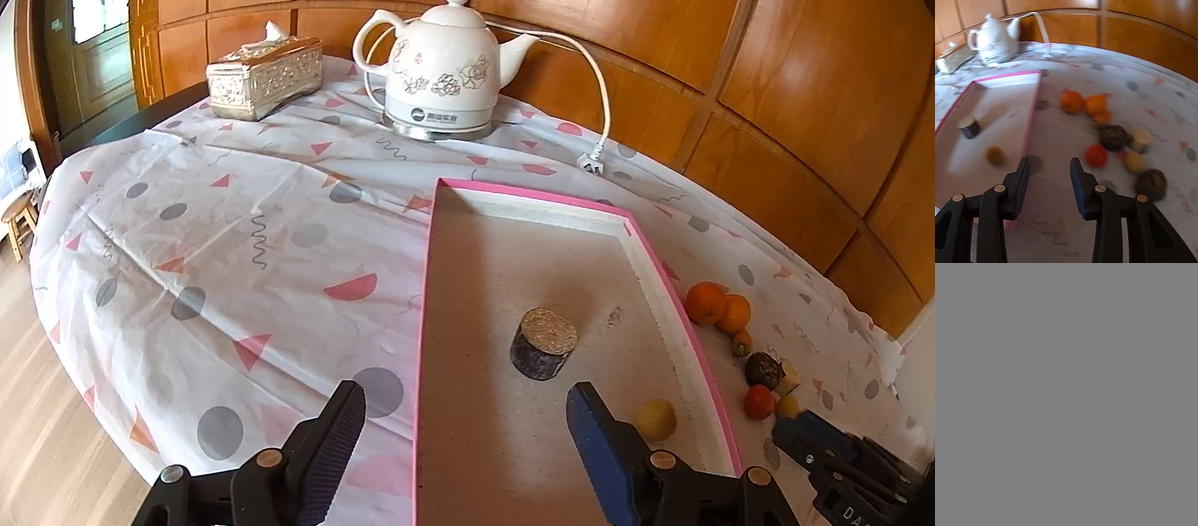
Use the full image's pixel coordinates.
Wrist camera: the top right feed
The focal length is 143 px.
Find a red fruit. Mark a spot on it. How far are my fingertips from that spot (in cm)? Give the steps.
Where the fingertips would meet: pixel (1050, 162), depth ≈ 12.9 cm
Red fruit: pixel (1096, 155), depth ≈ 16.5 cm
Ahead = object depth - fingertip depth = 16.5 - 12.9 = 3.6 cm
Right of the fingertips ≈ 5.7 cm
Down from the fingertips ≈ 0.4 cm
Total distance = √(ahead² + right² + down²) = √(3.6² + 5.7² + 0.4²) = 6.8 cm
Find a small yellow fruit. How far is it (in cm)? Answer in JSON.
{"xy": [994, 155], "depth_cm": 17.9}
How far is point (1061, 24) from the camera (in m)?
0.401
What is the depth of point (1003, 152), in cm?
19.8
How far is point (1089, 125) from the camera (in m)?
0.225
